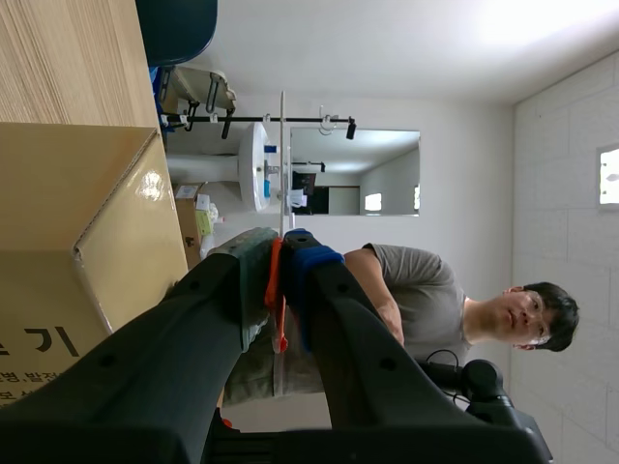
| depth reading for the person seen at [426, 290] (m) | 1.03 |
| pixel [492, 196] / the box seen at [76, 221] distance (m) | 2.71 |
| the person seen at [426, 290]–pixel [69, 242] distance (m) | 1.00 |
